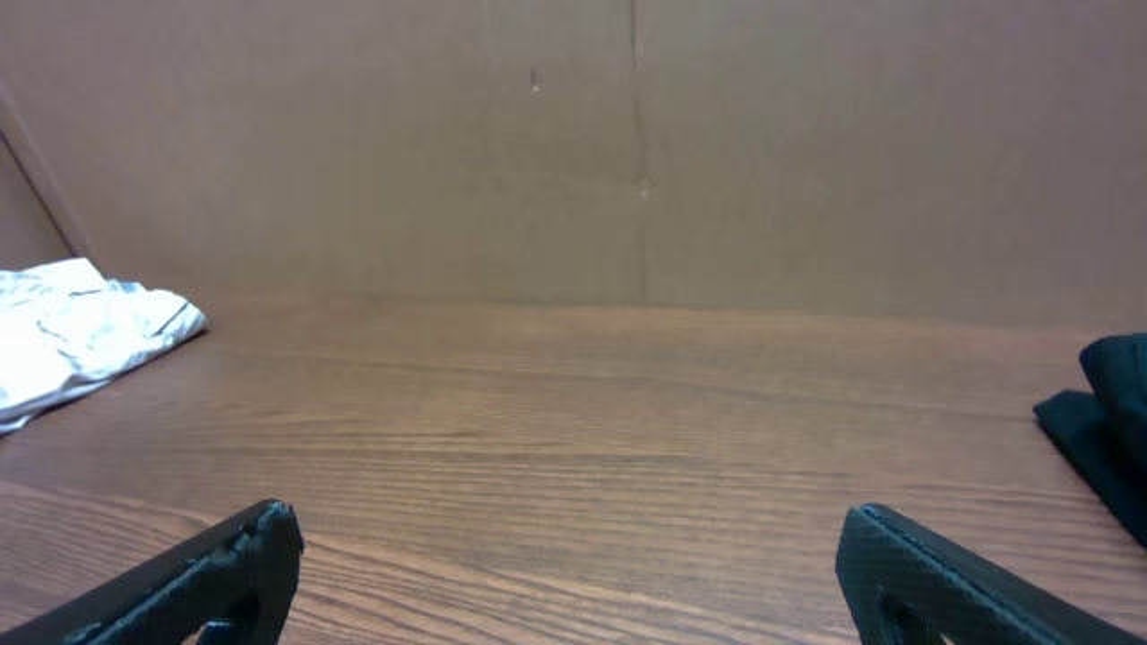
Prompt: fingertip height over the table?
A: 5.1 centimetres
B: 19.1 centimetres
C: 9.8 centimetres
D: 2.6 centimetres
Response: B

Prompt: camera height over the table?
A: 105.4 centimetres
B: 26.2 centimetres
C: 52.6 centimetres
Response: B

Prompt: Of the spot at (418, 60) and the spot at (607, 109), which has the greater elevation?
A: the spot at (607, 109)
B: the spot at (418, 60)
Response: B

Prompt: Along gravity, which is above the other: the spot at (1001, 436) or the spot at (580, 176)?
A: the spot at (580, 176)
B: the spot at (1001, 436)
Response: A

